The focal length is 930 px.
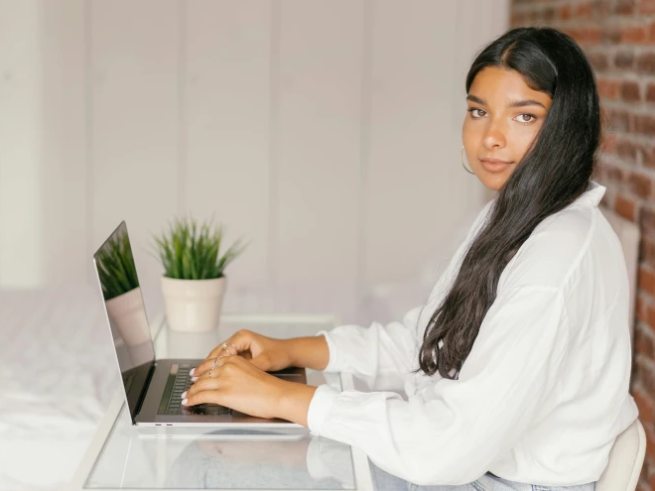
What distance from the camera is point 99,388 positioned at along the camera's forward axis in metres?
2.30

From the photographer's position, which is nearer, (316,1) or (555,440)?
(555,440)

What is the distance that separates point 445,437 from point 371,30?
8.98ft

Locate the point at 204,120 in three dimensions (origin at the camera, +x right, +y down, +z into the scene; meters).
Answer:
(-0.50, -0.51, 3.84)

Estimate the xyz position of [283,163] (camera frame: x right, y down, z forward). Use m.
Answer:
(-0.18, -0.34, 3.89)

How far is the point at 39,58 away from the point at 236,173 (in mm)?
907

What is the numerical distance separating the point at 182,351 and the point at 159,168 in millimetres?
1943

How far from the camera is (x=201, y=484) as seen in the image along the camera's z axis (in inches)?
49.7

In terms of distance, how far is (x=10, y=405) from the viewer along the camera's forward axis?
2.17 m

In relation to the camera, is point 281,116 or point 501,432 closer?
point 501,432

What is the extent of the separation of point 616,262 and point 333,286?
2480mm

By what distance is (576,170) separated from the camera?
5.13 feet

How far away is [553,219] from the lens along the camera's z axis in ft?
4.90

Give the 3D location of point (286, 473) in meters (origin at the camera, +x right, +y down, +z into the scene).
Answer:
(-0.06, 0.32, 1.31)

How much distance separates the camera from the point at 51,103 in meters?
3.78

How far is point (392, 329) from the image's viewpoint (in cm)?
193

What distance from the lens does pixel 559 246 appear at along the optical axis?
143 centimetres

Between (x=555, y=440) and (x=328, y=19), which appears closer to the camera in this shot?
(x=555, y=440)

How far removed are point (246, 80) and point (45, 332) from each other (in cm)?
155

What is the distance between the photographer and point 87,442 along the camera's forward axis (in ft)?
6.82

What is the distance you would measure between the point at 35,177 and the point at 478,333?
281 cm
